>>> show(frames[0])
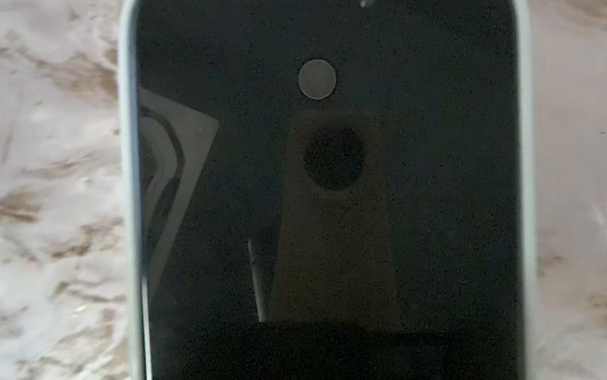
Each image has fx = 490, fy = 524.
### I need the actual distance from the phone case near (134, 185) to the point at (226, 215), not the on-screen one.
1.9 cm

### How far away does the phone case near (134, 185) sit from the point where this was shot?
9.8 cm

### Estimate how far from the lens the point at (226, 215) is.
9.5 cm

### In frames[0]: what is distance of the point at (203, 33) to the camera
9.4 cm

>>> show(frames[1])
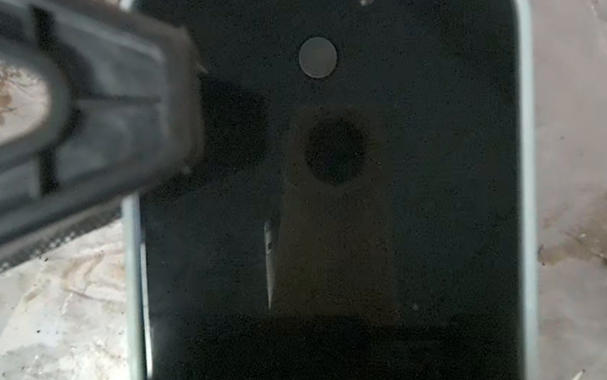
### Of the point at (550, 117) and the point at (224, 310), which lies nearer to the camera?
the point at (224, 310)

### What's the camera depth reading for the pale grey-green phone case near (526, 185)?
8.6 cm

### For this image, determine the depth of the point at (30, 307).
23.4 cm

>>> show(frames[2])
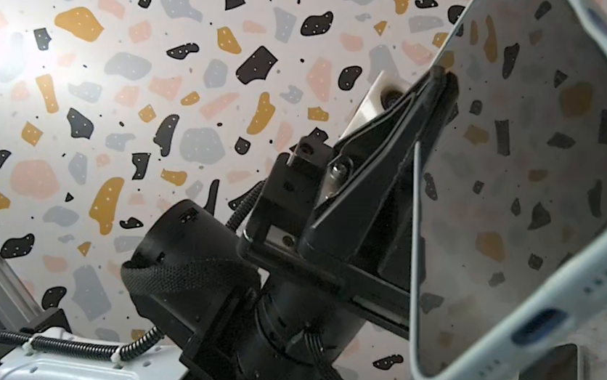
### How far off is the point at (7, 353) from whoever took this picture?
40.4 cm

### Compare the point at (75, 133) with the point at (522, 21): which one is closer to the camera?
the point at (522, 21)

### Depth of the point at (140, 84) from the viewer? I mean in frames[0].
9.8 cm

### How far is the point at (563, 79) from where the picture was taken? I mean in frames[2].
10.1 cm

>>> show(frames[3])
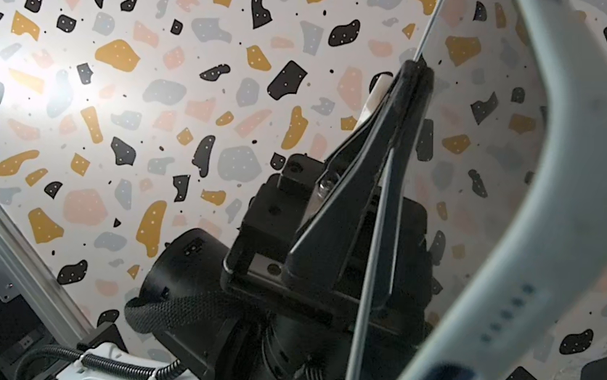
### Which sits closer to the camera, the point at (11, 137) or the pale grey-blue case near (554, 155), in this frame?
the pale grey-blue case near (554, 155)

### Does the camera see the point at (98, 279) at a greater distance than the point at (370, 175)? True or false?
true

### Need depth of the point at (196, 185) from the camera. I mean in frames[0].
9.5 cm

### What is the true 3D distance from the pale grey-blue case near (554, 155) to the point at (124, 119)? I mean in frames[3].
72.7 cm

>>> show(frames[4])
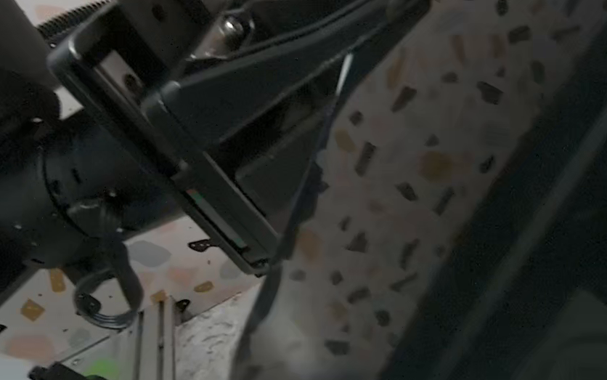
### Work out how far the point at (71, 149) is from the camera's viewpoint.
19.0 cm

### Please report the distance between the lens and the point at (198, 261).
70.9 cm

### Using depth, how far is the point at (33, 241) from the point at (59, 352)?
56.8 cm

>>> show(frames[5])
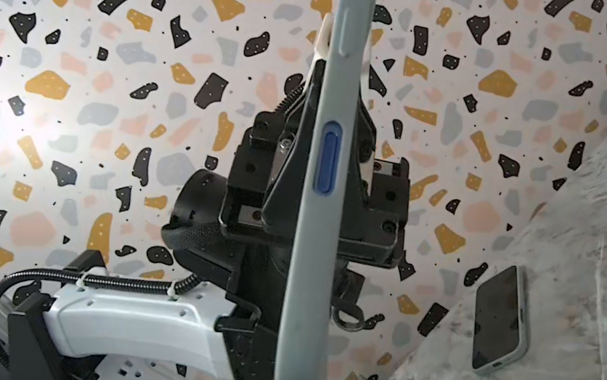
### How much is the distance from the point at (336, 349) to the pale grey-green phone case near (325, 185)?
72.1 cm

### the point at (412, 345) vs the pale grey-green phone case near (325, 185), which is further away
the point at (412, 345)

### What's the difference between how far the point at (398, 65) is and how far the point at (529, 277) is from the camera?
14.8 cm

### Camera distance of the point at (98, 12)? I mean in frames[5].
76.7 cm

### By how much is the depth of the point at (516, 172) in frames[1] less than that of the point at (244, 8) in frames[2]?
58.6 cm

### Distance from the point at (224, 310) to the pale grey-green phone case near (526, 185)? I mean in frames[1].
5.9 cm

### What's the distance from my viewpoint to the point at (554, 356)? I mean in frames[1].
19.1 cm

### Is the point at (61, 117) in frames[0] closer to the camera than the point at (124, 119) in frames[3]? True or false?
true

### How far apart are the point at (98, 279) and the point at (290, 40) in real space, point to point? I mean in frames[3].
42.2 cm

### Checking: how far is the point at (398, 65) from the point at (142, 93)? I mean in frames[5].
40.7 cm

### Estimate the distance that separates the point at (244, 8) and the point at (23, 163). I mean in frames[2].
36.1 cm

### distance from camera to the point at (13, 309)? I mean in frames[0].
21.2 cm

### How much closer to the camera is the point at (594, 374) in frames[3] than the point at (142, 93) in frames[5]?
26.0 cm

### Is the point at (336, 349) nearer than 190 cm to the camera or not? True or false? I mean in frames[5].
true

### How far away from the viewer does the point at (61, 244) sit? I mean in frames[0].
21.2 cm

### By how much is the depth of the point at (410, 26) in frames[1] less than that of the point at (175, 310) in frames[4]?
60.4 cm

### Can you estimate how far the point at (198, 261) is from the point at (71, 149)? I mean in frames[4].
53.3 cm

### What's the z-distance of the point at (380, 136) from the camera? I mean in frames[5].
78.7 cm

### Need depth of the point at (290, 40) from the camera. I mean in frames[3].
67.4 cm

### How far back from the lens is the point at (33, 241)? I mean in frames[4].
21.7 cm

